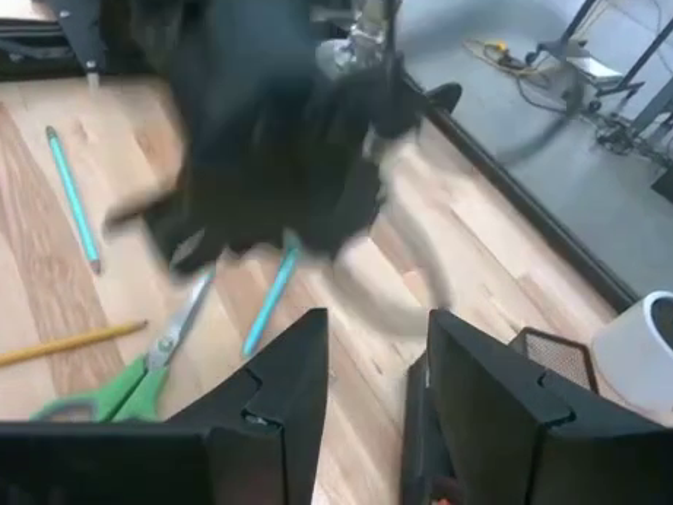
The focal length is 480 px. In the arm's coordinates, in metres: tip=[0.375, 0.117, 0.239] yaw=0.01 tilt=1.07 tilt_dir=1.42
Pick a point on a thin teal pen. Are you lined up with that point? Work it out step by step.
Thin teal pen: at (72, 193)
Going straight down, the gripper lands: below the image
Error right in the image ≈ -0.181 m
Error up in the image ≈ 0.250 m
Image right, in the arm's axes = (cos(yaw), sin(yaw)) = (cos(0.01), sin(0.01)) = (1.000, 0.010)
Image up, in the arm's axes = (-sin(yaw), cos(yaw)) = (-0.010, 1.000)
Move = error right × image right + error up × image up = -0.181 × (1.000, 0.010) + 0.250 × (-0.010, 1.000) = (-0.183, 0.248) m
Goal = tip + move = (0.375, 0.117) + (-0.183, 0.248) = (0.192, 0.365) m
Length of the move = √((-0.183)² + 0.248²) = 0.308 m
Lined up (within 0.02 m)? 0.308 ≥ 0.02, so no
